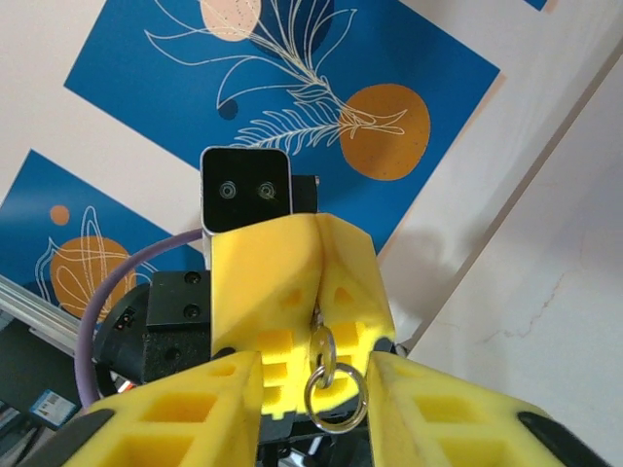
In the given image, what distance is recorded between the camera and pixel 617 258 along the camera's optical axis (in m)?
0.379

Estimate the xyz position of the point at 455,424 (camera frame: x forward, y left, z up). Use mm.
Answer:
(62, -24, -31)

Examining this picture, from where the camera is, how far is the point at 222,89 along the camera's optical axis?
0.654 m

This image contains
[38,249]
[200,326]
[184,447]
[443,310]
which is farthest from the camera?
[38,249]

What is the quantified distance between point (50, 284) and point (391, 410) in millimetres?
817

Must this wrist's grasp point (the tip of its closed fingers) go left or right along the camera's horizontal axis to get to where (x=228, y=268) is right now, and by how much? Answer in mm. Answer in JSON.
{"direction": "left", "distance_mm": 23}

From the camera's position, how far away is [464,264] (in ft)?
2.216

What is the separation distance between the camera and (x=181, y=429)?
60 mm

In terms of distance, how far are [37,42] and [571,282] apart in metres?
0.873

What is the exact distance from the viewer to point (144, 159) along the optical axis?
0.673 meters

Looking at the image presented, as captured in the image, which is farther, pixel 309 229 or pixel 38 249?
pixel 38 249

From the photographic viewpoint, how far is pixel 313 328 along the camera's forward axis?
9.7cm

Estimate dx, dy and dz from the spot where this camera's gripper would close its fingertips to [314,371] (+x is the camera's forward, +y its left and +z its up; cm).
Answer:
(0.5, 0.0, -0.2)

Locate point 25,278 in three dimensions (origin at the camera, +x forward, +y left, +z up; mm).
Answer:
(710, 532, -85)

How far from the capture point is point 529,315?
0.447 metres

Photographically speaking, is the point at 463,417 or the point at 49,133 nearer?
the point at 463,417

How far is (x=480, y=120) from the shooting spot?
0.651 metres

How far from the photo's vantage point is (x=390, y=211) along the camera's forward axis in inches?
26.61

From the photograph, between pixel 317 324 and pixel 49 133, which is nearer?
pixel 317 324

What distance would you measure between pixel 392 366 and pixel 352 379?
0.107 ft

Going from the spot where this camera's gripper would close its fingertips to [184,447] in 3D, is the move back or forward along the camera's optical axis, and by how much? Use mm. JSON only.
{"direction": "back", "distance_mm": 34}

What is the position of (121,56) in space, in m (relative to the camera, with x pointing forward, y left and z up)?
(0.648, 0.322, 0.302)

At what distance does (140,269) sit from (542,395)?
2.089 feet

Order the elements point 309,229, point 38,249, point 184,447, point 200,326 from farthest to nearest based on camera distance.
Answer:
point 38,249 → point 200,326 → point 309,229 → point 184,447

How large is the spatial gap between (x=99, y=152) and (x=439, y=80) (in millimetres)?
604

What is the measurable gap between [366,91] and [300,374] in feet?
2.035

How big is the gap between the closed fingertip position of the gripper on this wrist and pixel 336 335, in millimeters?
10
